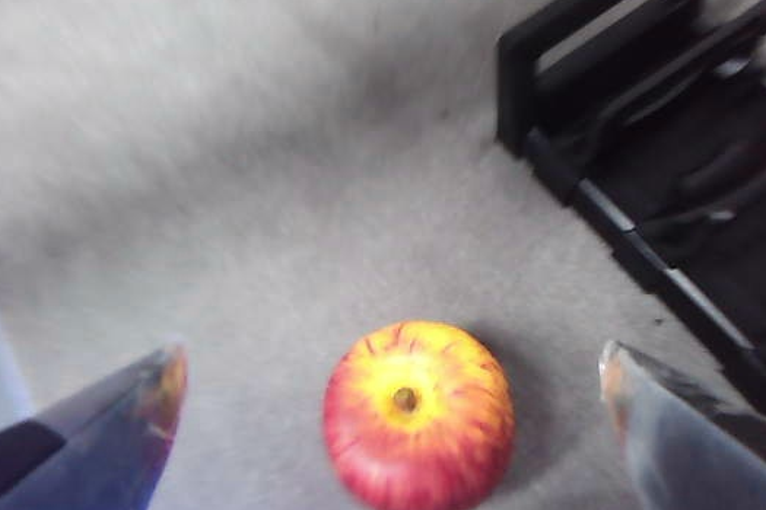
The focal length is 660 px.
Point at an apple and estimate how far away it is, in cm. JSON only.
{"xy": [416, 416], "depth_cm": 22.1}
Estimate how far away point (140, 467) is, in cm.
9.3
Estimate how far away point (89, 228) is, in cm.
33.7
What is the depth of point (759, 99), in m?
0.307
